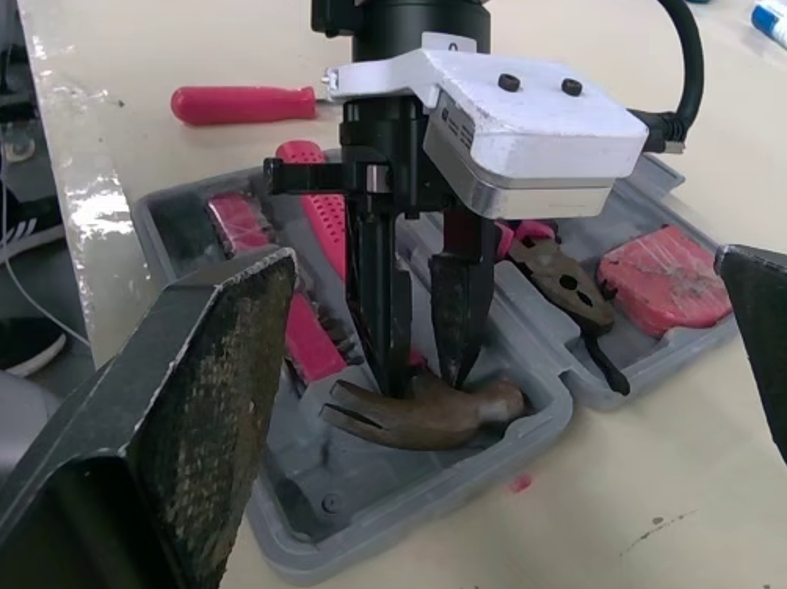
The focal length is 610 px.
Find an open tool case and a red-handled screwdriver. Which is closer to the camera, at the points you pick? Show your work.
Open tool case: at (308, 520), depth ≈ 19.2 cm
Red-handled screwdriver: at (243, 101), depth ≈ 38.3 cm
Compare the depths: 19.2 < 38.3
Closer: open tool case
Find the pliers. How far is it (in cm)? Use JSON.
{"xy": [552, 279], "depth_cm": 28.0}
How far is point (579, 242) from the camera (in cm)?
31.3
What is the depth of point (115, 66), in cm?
43.2
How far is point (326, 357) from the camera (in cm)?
23.1
